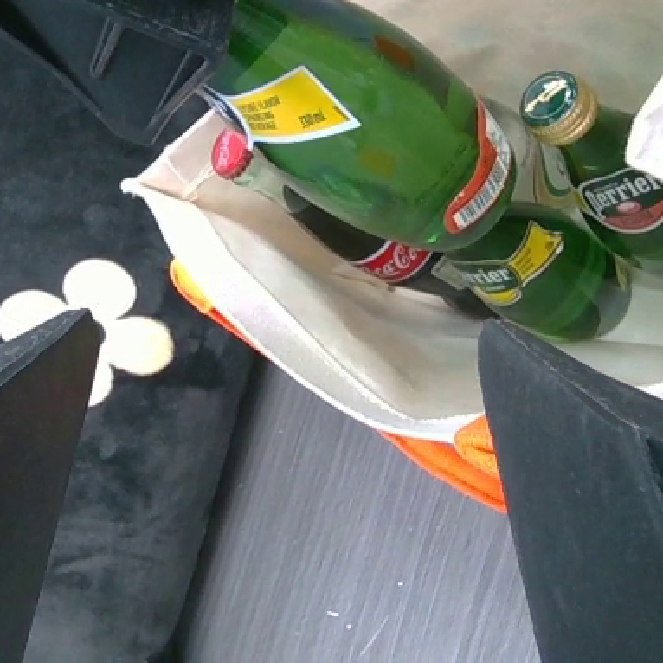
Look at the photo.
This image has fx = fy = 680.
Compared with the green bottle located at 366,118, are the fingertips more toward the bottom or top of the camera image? bottom
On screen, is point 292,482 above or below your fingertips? below
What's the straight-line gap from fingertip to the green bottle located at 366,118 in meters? 0.08
